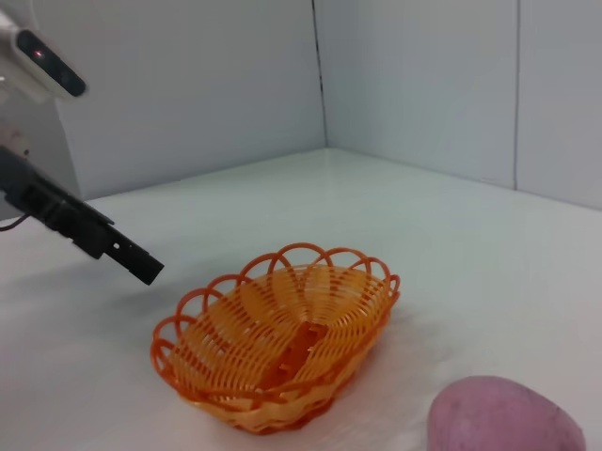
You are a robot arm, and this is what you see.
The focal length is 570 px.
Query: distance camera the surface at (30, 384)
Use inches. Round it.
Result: The depth is 14 inches.
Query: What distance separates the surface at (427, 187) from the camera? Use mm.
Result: Estimated at 663 millimeters.
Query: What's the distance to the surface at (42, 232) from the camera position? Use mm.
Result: Somewhere near 670 millimeters.
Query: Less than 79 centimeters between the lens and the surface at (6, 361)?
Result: Yes
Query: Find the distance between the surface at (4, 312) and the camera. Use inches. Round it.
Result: Roughly 19 inches.
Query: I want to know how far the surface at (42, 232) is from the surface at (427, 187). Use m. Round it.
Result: Around 0.45 meters, point to point.
